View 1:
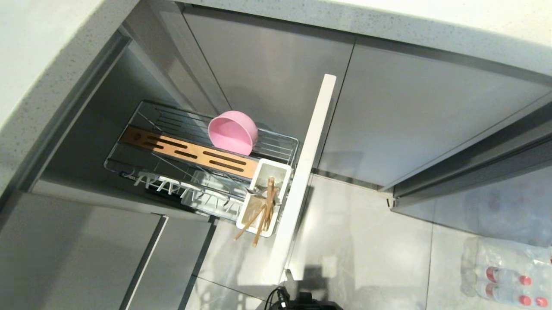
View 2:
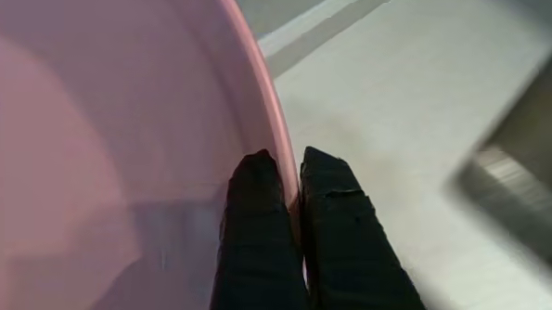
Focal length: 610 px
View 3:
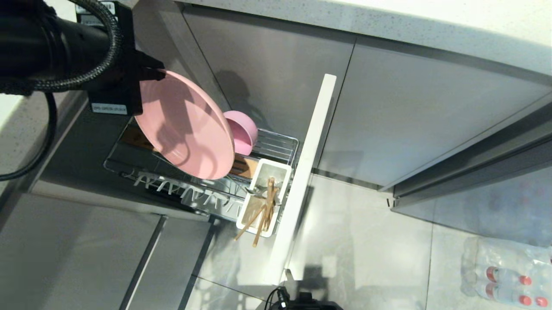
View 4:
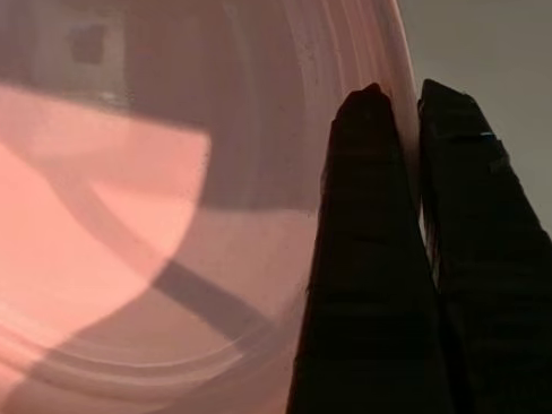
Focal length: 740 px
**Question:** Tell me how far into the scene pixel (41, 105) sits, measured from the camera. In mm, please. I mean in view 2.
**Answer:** 183 millimeters

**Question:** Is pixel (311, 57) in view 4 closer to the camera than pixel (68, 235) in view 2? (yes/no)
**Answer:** Yes

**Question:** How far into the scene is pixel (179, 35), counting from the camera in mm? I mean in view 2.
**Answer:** 158 millimeters

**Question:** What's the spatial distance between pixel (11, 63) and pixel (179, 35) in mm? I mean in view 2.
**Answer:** 63 millimeters

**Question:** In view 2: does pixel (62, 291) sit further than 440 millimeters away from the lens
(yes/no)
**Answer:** No

